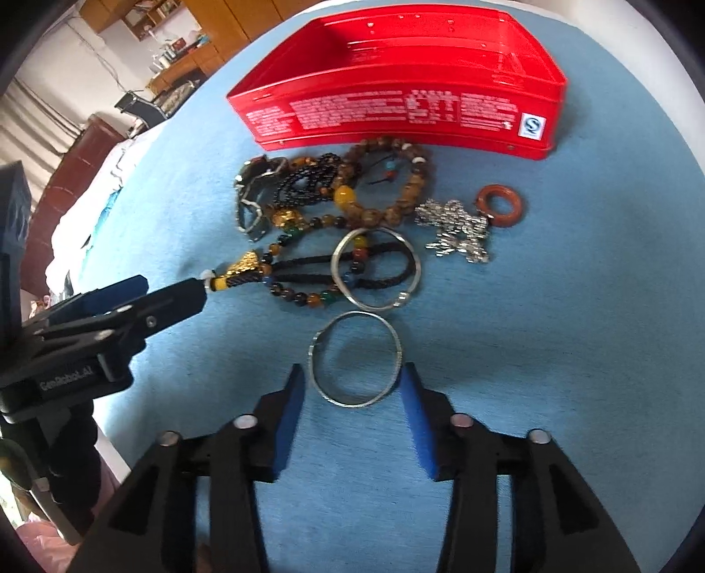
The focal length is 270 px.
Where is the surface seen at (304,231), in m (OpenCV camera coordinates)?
(-0.031, -0.045, 0.169)

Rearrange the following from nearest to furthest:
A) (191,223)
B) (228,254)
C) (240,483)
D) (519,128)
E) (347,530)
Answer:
1. (240,483)
2. (347,530)
3. (519,128)
4. (228,254)
5. (191,223)

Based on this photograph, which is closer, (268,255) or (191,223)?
(268,255)

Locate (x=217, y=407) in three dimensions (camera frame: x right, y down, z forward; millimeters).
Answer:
(-86, 68, 146)

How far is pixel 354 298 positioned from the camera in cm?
14.2

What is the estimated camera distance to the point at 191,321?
0.567 ft

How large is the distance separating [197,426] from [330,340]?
0.112 meters

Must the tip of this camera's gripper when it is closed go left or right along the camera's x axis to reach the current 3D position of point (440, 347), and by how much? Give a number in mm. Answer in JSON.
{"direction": "right", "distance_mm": 42}

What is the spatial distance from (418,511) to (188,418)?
15.5 cm

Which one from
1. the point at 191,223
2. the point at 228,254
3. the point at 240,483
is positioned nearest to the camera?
the point at 240,483

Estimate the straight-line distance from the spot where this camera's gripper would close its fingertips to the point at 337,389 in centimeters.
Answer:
1.3

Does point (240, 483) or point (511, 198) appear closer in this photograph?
point (240, 483)

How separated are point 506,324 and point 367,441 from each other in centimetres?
9.1

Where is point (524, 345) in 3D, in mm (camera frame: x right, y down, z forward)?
(86, 23, 115)

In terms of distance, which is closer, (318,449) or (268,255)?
(318,449)

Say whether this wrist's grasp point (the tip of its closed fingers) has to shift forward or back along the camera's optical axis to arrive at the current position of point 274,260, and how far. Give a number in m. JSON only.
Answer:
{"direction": "forward", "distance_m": 0.039}

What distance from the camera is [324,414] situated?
0.131m

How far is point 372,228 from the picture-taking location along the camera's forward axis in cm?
15.1

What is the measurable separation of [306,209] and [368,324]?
9.3 centimetres

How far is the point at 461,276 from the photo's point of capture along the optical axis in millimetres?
135

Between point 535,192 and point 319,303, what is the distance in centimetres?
15.7

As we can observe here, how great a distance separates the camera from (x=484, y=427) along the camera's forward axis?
6.8 centimetres

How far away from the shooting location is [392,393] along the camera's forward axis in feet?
0.414

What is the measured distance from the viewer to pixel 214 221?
0.653 ft

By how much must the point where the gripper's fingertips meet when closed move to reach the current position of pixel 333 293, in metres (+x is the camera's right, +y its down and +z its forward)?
(-0.012, -0.041, 0.018)

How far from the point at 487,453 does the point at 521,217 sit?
13.7 cm

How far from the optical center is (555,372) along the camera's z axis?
0.348 ft
